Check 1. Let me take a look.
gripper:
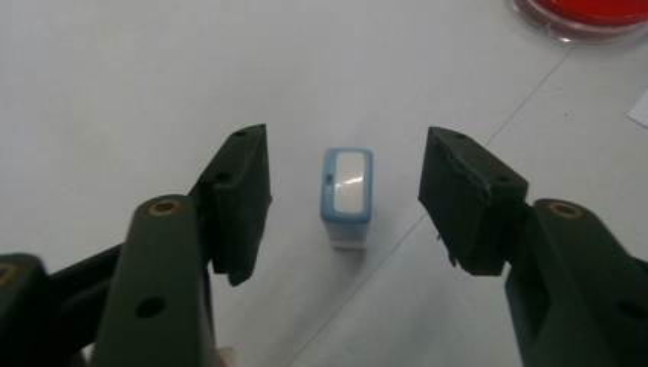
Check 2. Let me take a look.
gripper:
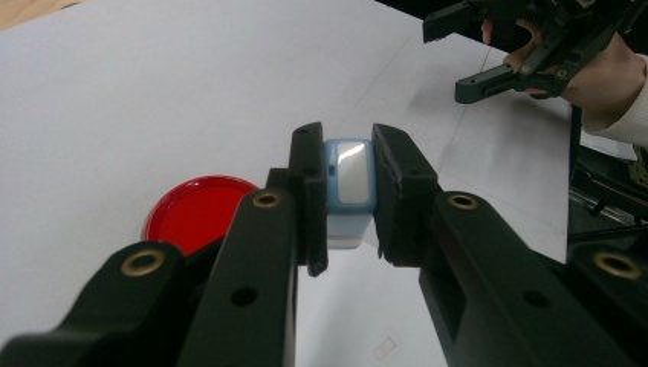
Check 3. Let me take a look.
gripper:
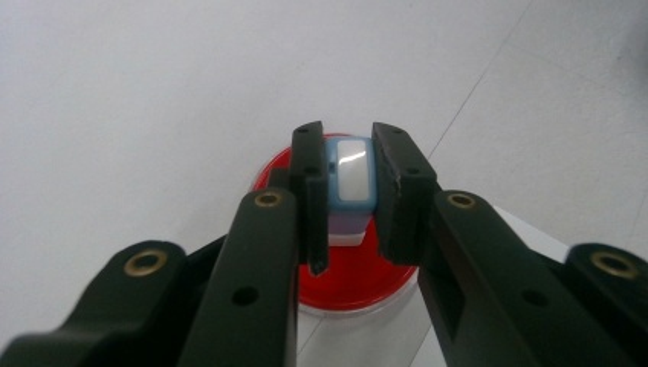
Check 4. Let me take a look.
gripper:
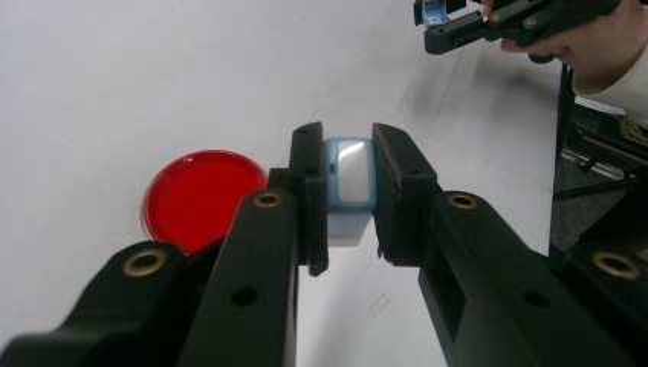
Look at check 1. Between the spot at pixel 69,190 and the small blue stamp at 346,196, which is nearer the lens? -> small blue stamp at 346,196
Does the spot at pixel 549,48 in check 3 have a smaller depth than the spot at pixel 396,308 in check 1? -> No.
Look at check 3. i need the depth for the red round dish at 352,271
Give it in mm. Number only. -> 130
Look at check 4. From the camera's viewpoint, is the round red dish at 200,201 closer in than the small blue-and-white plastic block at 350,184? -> No.
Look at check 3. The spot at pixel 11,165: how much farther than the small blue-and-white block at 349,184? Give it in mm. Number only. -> 60
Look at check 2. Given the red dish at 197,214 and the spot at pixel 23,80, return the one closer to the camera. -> red dish at 197,214
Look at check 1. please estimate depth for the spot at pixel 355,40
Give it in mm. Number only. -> 179
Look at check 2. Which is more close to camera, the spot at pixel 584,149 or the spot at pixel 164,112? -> spot at pixel 164,112
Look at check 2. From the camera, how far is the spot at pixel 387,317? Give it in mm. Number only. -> 196
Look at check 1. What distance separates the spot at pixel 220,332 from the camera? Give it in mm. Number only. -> 138
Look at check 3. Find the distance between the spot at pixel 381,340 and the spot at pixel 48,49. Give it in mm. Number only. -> 236
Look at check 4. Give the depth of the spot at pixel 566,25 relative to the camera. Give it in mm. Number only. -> 223
